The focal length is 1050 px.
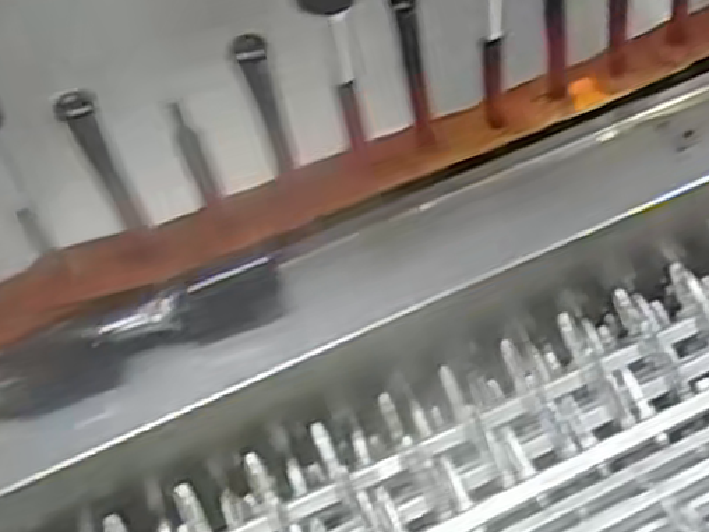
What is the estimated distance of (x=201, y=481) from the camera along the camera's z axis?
78.3 cm

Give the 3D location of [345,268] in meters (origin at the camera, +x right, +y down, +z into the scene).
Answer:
(-0.005, 0.001, 0.768)

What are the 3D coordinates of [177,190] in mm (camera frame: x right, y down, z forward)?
(-112, -50, 710)

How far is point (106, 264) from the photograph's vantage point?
718 millimetres

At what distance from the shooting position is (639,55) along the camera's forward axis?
75.8 cm

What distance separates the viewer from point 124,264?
72.2 cm

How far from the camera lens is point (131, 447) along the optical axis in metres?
0.775

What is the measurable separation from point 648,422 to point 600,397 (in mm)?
37

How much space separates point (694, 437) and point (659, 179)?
20.8 cm

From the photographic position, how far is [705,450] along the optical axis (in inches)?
27.64

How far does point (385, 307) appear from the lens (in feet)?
2.573

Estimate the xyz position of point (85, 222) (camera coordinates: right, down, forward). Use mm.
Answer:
(-166, -29, 702)

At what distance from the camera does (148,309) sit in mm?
707

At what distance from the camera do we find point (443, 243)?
0.789m
